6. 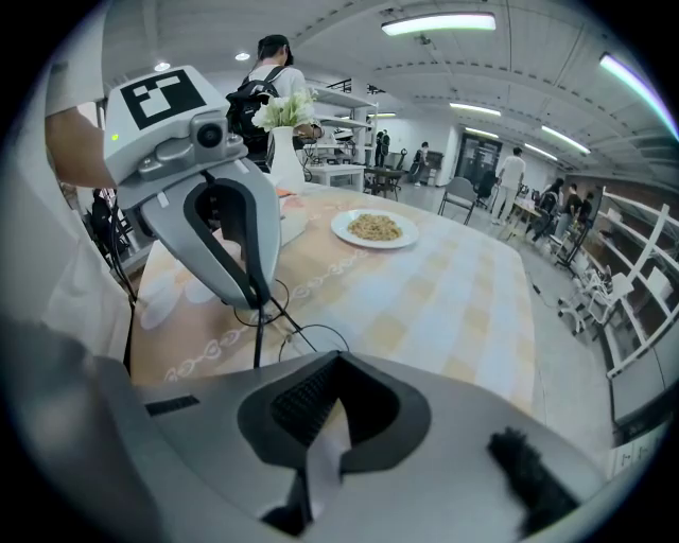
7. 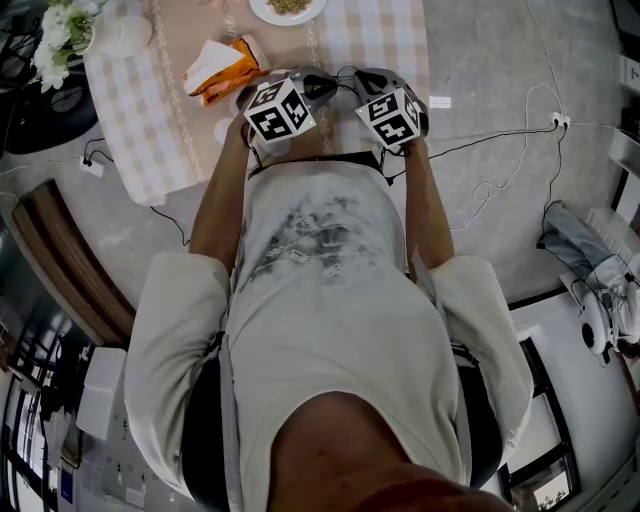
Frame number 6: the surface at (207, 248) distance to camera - 7.7 cm
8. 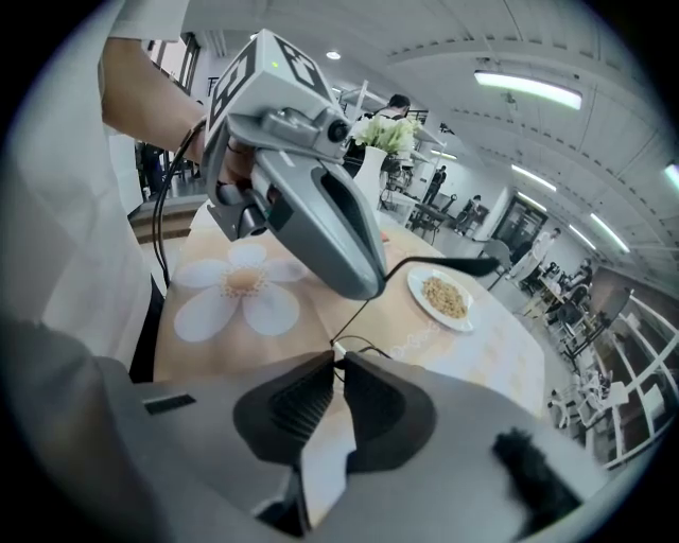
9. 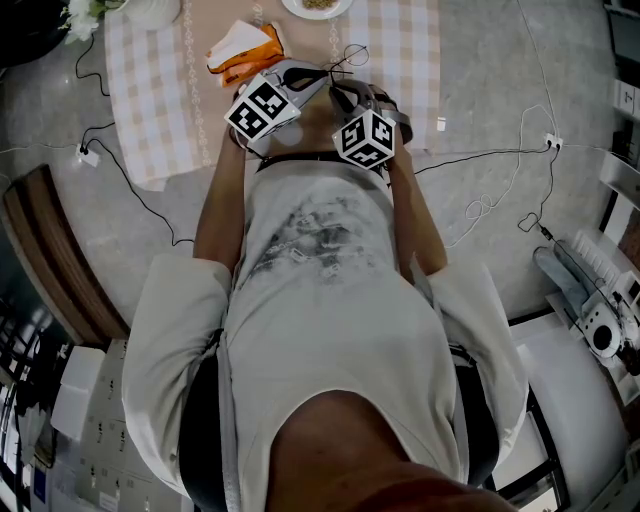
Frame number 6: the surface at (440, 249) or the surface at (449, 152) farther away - the surface at (449, 152)
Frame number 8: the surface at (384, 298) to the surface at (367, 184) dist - 33.9 cm
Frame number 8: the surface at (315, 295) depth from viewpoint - 19.8 cm
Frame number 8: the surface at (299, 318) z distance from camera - 16.7 cm
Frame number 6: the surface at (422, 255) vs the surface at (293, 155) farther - the surface at (293, 155)
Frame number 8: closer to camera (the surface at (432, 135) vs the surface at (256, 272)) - the surface at (256, 272)
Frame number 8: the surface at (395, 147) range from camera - 33.6 cm
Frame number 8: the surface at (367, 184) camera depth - 40.8 cm
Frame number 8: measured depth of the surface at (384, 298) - 22.6 cm
